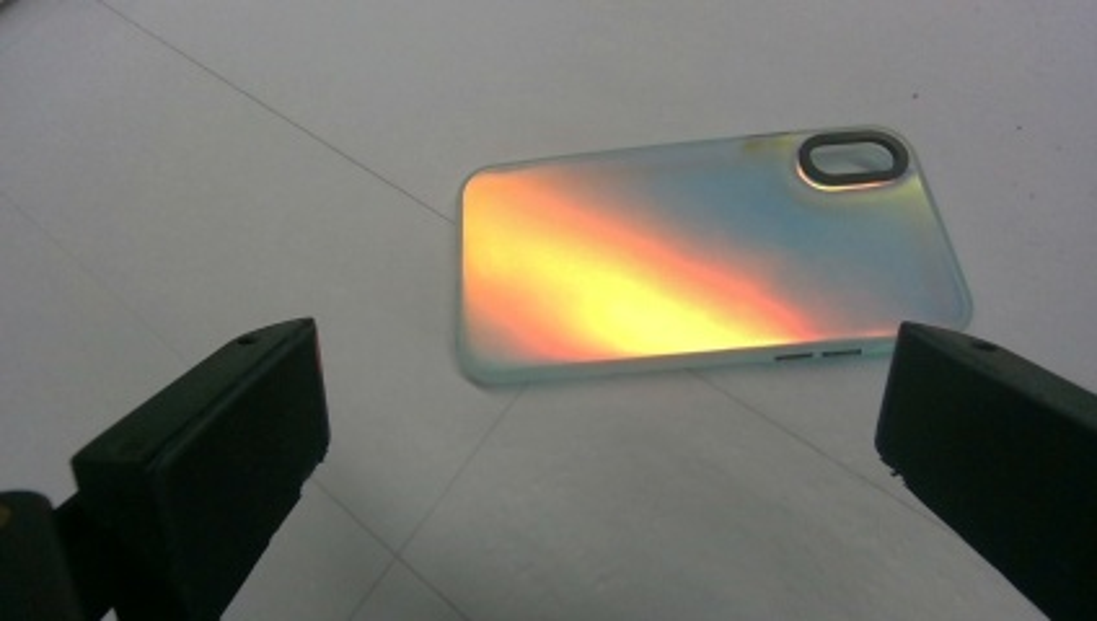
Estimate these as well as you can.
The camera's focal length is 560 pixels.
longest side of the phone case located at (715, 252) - 15.3 cm
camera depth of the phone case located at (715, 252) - 18.1 cm
